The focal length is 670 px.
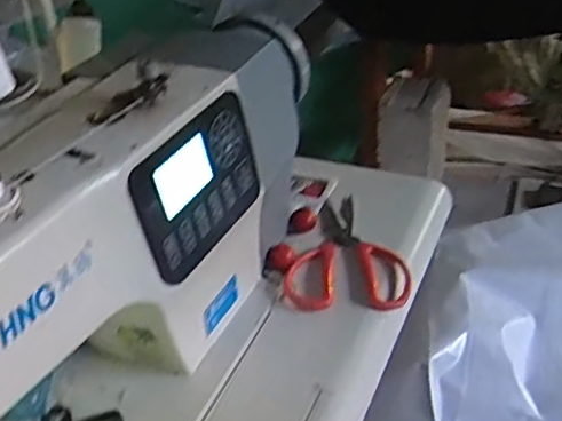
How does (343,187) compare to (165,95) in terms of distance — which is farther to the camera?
(343,187)

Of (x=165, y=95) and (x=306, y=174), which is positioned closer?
(x=165, y=95)

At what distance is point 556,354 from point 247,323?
17.37 inches

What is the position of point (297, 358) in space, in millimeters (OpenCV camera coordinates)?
(14, 130, 586)

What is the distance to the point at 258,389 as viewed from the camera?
0.556 metres

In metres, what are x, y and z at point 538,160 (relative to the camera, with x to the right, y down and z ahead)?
(0.807, -0.156, 2.118)

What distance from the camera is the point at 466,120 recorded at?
6.895ft

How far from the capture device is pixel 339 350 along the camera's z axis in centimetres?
59.8

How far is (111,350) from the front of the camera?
60.6 centimetres

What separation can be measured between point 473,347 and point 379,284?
0.743ft

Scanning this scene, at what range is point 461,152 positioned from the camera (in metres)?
2.217

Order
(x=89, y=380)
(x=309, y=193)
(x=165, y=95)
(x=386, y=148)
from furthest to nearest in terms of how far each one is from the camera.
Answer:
(x=386, y=148) > (x=309, y=193) > (x=89, y=380) > (x=165, y=95)

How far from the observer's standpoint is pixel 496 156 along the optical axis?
214.5cm

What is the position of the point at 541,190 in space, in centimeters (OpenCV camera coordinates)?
(77.0, -5.9, 199.2)

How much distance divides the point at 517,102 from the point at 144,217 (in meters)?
1.992

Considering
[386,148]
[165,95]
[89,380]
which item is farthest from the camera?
[386,148]

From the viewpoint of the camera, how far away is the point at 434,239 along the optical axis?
81.1 centimetres

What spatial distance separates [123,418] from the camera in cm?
55.0

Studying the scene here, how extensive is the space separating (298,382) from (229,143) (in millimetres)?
211

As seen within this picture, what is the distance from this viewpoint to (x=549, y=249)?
0.953 metres

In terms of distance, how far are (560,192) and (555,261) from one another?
1.073m

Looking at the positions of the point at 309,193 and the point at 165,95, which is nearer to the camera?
the point at 165,95

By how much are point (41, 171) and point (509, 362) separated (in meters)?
0.621
